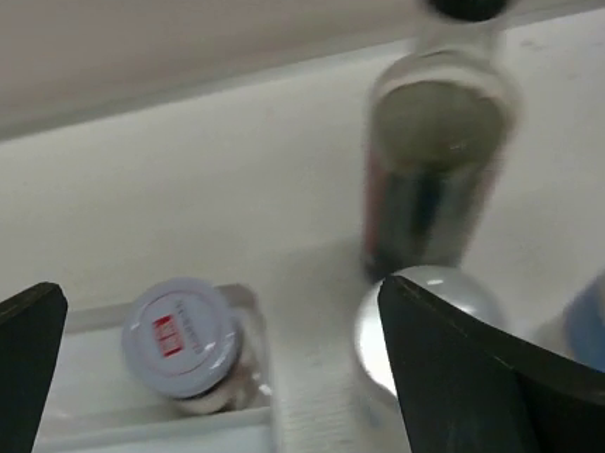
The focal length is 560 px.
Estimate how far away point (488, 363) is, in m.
0.085
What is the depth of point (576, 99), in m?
0.423
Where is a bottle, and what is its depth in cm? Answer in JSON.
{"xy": [443, 106], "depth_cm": 21.7}
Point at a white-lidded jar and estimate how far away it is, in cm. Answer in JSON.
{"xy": [187, 349], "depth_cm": 28.1}
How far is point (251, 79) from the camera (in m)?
0.493
